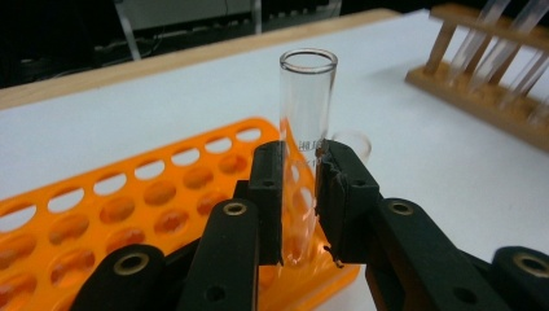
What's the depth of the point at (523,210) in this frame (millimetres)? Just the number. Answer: 212
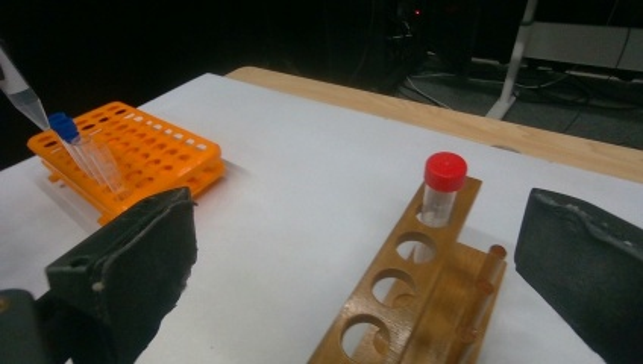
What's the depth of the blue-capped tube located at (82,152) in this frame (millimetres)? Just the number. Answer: 292
